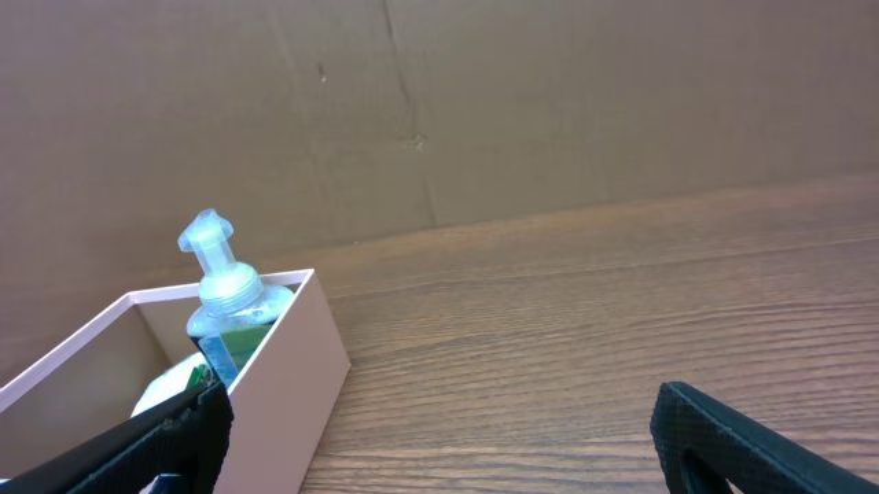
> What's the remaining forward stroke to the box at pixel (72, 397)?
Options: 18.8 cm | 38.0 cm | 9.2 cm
18.8 cm
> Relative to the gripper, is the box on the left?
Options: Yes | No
Yes
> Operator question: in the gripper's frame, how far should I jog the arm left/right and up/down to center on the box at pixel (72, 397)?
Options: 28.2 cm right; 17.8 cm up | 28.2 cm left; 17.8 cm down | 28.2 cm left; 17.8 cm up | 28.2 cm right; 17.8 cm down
28.2 cm left; 17.8 cm down
